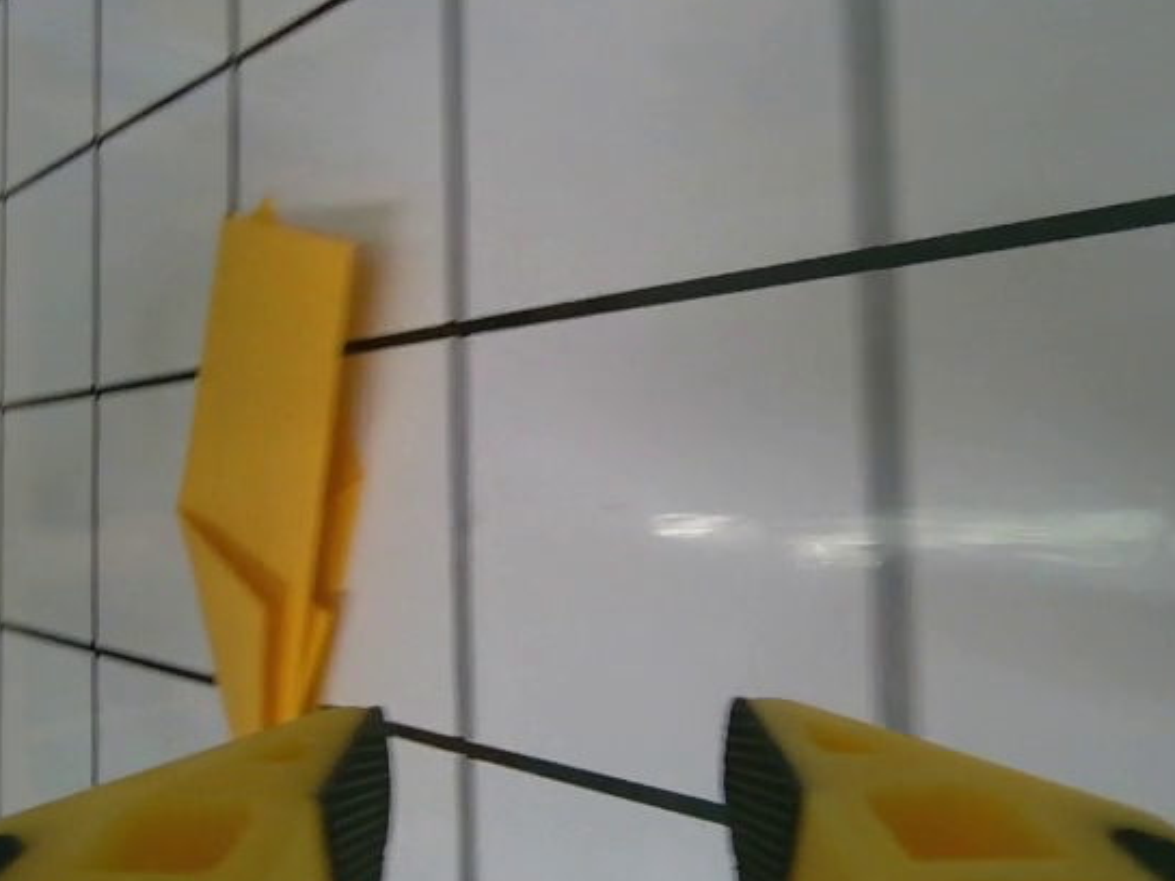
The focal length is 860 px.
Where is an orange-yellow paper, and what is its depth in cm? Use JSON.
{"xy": [273, 478], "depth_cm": 24.1}
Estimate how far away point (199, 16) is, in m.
0.288
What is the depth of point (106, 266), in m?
0.329
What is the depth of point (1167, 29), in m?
0.118
